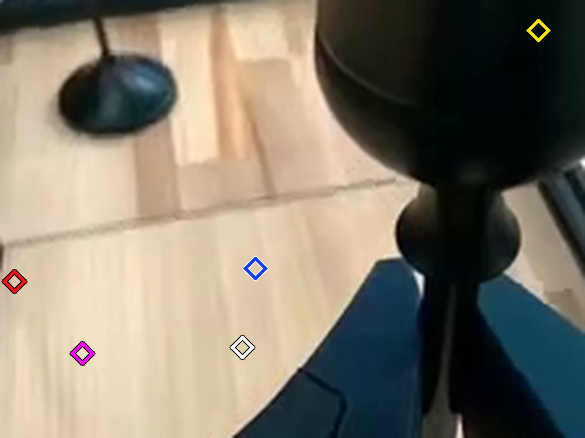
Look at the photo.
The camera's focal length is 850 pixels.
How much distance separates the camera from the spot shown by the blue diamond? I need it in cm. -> 35.6
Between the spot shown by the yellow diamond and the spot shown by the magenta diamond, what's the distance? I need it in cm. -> 29.2
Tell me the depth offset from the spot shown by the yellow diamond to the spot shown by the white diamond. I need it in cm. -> 26.1
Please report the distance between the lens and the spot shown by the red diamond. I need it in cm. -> 36.2
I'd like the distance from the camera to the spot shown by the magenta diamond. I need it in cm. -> 33.6
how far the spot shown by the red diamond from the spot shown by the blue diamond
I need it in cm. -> 9.8
